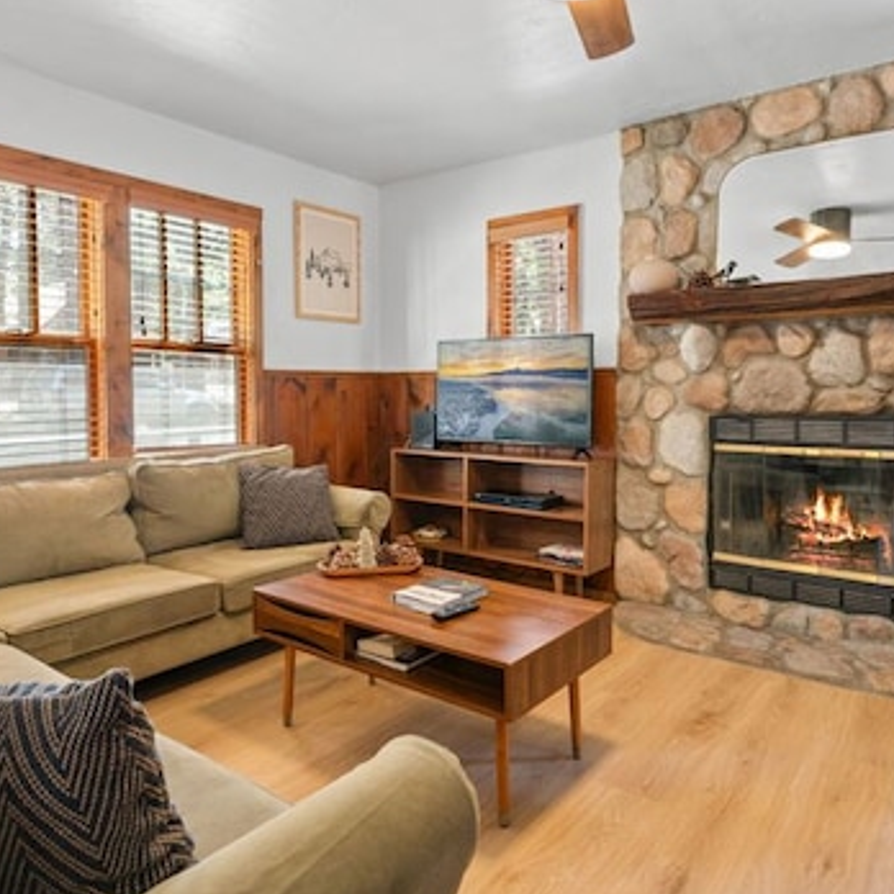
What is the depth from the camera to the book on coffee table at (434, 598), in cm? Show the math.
Edges: (392, 595), (488, 595)
Physical size across the view ≈ 31.0 cm
Size in pixels = 488 - 392 = 96 px
Focal length ≈ 710 px
Depth = focal length × physical size / size in pixels = 710 × 31.0 / 96 = 229.3 cm
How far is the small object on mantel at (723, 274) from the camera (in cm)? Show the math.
Edges: (687, 283), (759, 278)
Physical size across the view ≈ 34.0 cm
Size in pixels = √((759 - 687)² + (283 - 278)²) = 72 px
Depth = focal length × physical size / size in pixels = 710 × 34.0 / 72 = 335.3 cm
